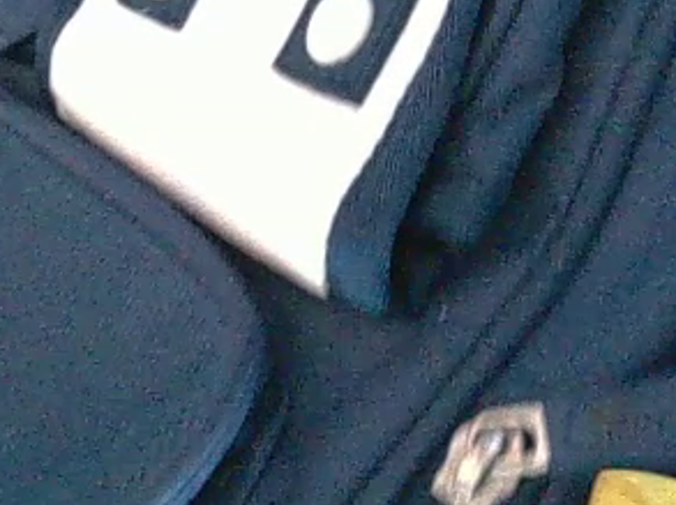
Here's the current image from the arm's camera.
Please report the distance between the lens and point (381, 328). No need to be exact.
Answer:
about 6 inches
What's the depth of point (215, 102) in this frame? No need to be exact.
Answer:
about 7 inches
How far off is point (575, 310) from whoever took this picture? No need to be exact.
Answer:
about 5 inches
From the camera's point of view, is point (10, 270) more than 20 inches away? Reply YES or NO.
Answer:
NO
